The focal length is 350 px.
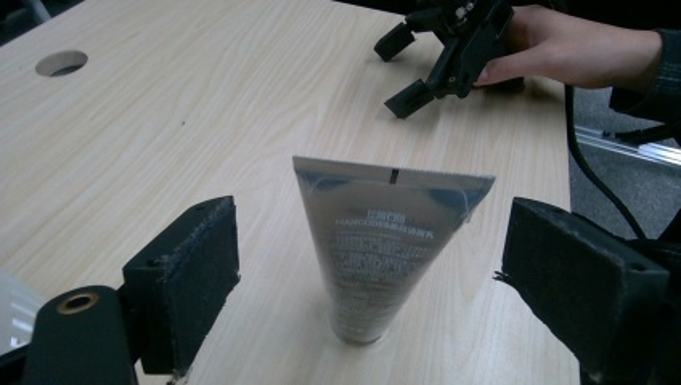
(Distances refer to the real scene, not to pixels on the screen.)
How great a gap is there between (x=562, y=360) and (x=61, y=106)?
1.506ft

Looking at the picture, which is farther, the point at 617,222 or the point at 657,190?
the point at 657,190

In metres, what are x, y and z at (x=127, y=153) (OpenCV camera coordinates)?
(-0.183, -0.034, 0.298)

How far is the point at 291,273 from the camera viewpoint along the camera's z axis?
23.7 cm

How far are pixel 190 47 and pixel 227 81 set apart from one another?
8.2cm

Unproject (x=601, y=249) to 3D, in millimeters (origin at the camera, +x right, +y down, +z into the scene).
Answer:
(52, 11, 69)

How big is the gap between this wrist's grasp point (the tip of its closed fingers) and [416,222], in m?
0.016

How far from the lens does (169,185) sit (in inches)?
10.98

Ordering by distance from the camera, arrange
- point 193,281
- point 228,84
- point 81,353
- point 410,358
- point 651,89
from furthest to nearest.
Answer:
point 228,84 → point 651,89 → point 410,358 → point 193,281 → point 81,353

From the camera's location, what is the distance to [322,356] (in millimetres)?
207

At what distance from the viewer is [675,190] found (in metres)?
1.147

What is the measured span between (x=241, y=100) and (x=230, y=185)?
107 mm

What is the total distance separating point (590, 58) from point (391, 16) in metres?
0.252

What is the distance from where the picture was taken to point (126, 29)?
416 millimetres

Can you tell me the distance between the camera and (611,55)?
281mm

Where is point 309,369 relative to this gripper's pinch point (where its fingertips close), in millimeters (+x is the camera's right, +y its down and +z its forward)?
(-28, 96, 89)

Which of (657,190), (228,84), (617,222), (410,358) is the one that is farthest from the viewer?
(657,190)

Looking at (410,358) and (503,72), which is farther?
(503,72)

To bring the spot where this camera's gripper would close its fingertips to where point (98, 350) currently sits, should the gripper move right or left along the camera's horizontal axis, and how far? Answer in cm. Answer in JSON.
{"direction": "left", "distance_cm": 4.6}

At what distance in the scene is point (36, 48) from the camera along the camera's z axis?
0.387 meters

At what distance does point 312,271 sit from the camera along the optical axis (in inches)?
9.39

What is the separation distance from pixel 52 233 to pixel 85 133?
0.104m

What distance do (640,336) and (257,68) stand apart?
0.382 metres

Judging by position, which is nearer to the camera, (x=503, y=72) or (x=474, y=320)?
(x=474, y=320)

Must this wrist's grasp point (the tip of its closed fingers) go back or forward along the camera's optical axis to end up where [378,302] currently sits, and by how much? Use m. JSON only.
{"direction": "forward", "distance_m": 0.042}

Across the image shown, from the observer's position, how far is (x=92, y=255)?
24.0cm

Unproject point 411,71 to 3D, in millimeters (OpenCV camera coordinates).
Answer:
(79, -134, 384)
